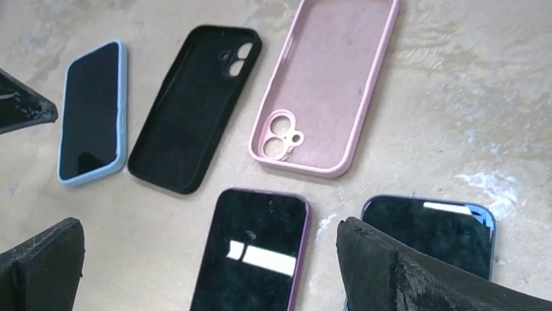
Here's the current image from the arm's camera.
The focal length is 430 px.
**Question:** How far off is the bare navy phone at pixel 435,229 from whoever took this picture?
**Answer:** Maybe 242 mm.

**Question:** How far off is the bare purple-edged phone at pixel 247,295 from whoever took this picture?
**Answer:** Maybe 280 mm.

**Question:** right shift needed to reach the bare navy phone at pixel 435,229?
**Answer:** Yes.

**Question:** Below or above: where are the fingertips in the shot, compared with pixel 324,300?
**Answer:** The fingertips appear above pixel 324,300 in the shot.

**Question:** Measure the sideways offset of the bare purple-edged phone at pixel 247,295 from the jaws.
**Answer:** 23 mm right, roughly.

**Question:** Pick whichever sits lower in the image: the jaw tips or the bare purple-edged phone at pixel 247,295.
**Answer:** The bare purple-edged phone at pixel 247,295 is lower in the image.

